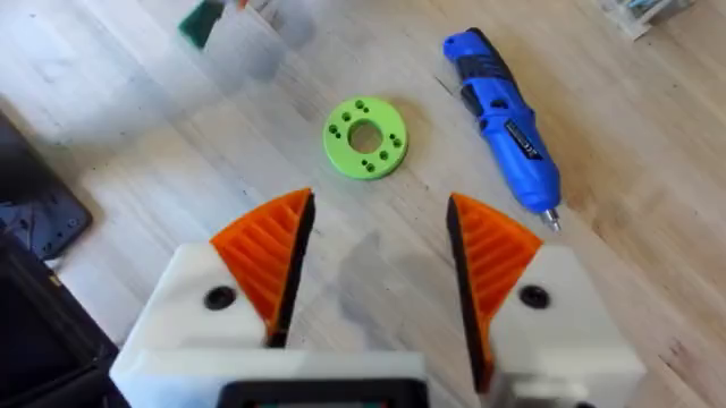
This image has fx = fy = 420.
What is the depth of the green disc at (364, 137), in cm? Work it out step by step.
True span: about 8.7 cm
Edge pixels: (323, 137), (406, 137)
Span in the image = 406 - 323 = 83 px
Depth = focal length * true span / span in the image = 420 * 8.7 / 83 = 44.0 cm
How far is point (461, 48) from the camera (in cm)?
42.9
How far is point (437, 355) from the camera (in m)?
0.430
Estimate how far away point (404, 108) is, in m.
0.456
